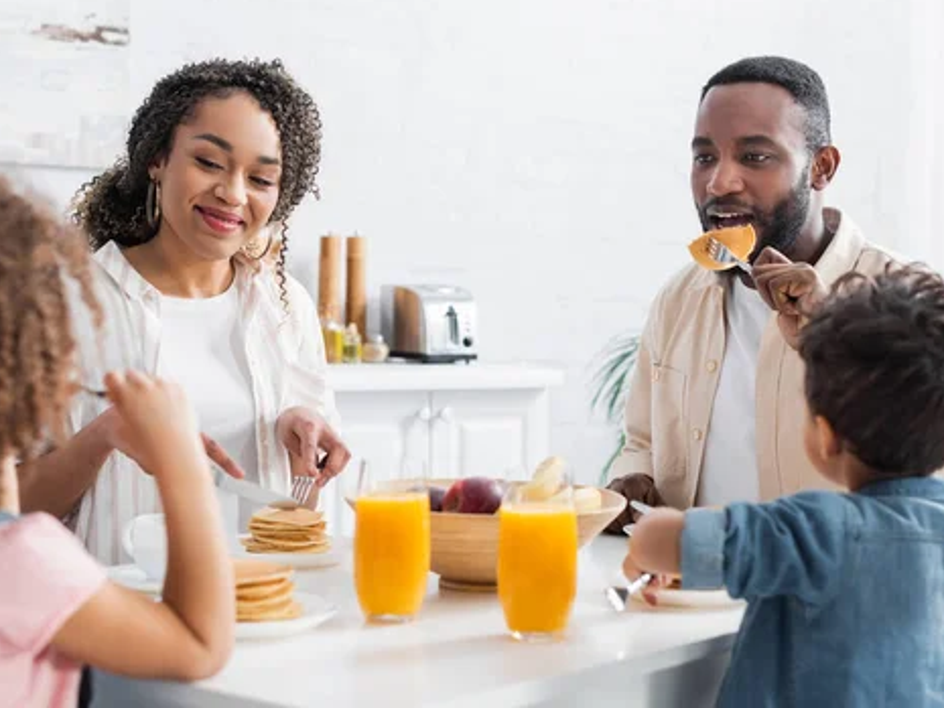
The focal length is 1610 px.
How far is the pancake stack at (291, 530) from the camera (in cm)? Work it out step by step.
Edges: (244, 540), (329, 539)
Physical size ≈ 10.7 cm
Size in the image = √((329 - 244)² + (540 - 539)²) = 85 px
Depth = focal length · physical size / size in the image = 1610 · 10.7 / 85 = 202.7 cm
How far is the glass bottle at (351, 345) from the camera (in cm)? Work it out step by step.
Edges: (353, 323), (351, 363)
Physical size ≈ 9.8 cm
Size in the image = √((353 - 351)² + (363 - 323)²) = 40 px
Depth = focal length · physical size / size in the image = 1610 · 9.8 / 40 = 394.5 cm
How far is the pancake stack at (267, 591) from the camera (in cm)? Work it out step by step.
Edges: (235, 603), (299, 603)
Physical size ≈ 6.3 cm
Size in the image = 299 - 235 = 64 px
Depth = focal length · physical size / size in the image = 1610 · 6.3 / 64 = 158.5 cm
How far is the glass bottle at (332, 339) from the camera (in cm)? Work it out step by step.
Edges: (332, 320), (336, 363)
Physical size ≈ 10.7 cm
Size in the image = √((336 - 332)² + (363 - 320)²) = 43 px
Depth = focal length · physical size / size in the image = 1610 · 10.7 / 43 = 400.6 cm
